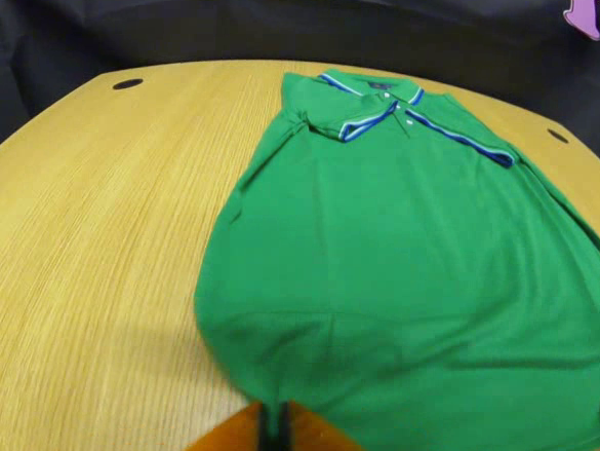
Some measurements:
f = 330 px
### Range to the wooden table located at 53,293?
Approx. 6.3 inches

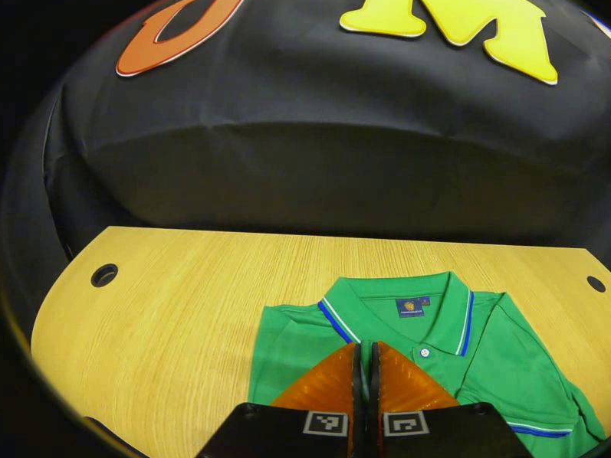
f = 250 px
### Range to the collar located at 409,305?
Approx. 8.4 inches

